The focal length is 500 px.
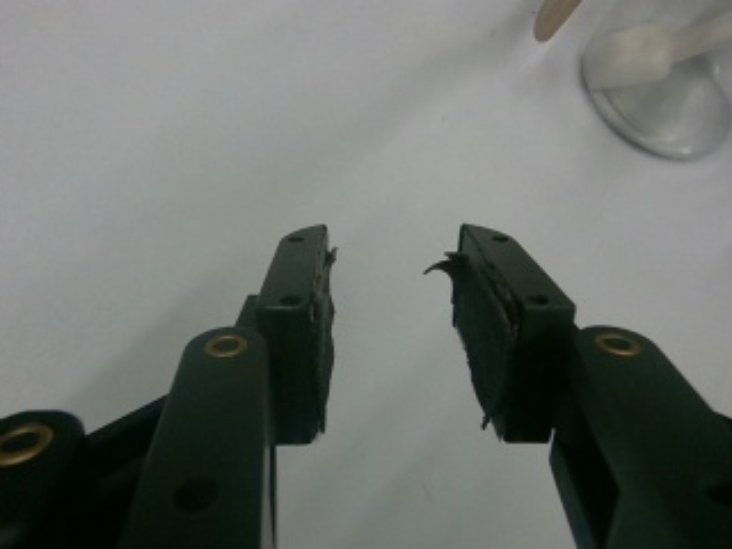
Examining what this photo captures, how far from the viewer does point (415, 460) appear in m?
0.164

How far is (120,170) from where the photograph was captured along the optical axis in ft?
0.582

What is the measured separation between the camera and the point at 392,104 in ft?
0.671

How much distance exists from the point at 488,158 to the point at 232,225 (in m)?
0.106

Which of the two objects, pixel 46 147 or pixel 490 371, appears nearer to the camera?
pixel 490 371

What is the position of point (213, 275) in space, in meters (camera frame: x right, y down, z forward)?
(-0.053, 0.000, 0.172)

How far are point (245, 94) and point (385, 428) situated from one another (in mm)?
137

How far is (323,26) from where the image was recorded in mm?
211

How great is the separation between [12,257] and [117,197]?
0.126 ft

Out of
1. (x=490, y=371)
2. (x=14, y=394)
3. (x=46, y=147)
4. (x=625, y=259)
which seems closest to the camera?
(x=490, y=371)

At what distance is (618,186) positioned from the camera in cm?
21.2

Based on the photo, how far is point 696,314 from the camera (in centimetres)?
19.9

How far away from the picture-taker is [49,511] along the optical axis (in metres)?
0.051

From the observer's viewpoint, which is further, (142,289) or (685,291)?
(685,291)

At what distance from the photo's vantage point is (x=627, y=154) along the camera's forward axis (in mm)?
218

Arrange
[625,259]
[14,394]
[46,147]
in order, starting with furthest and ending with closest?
[625,259]
[46,147]
[14,394]

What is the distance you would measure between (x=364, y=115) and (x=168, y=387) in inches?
4.97

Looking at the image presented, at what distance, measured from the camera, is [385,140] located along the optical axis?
19.9 centimetres

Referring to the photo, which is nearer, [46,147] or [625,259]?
[46,147]

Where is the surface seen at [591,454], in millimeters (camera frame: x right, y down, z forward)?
(31, 24, 68)

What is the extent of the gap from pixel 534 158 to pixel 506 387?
15.2 centimetres

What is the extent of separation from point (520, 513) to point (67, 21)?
0.247 metres

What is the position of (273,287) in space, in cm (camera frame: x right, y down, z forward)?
(-1.6, 0.2, 8.5)
